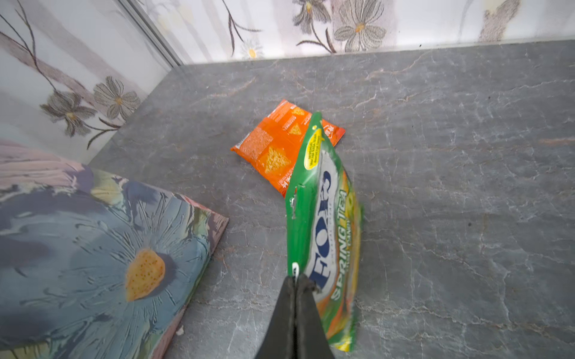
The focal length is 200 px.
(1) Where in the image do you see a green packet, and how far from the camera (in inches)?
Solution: (x=326, y=217), 4.6 in
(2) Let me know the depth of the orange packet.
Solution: 12.5 in
